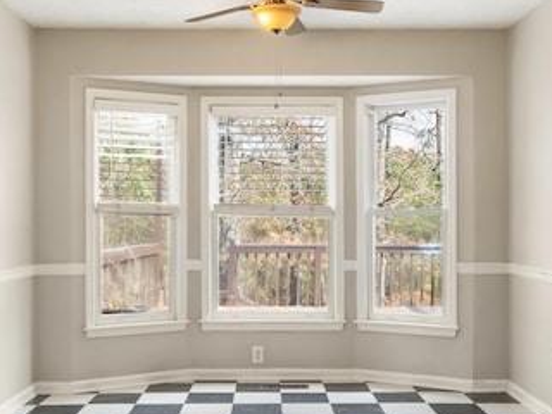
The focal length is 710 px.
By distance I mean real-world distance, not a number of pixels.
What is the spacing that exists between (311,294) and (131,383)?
57.0 inches

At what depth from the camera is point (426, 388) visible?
4.90 metres

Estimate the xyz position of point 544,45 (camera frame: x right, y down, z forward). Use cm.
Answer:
(161, -97, 429)

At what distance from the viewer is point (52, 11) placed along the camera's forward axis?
4.47 meters

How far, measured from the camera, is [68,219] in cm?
483

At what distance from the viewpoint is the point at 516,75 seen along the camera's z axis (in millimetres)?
4742

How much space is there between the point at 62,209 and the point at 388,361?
255 cm

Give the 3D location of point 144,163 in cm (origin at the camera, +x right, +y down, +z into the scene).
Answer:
(-95, -32, 511)

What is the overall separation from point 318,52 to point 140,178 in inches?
60.7

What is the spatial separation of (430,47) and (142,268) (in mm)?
2561

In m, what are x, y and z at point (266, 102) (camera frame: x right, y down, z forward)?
(-0.07, -0.77, 5.24)

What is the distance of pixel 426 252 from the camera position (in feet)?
16.7

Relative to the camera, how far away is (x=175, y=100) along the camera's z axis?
5.16 meters

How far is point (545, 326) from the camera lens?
4228 millimetres

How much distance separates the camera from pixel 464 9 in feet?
14.7

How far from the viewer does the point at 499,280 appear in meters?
4.89

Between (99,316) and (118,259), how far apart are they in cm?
42

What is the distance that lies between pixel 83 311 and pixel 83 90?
4.98 ft
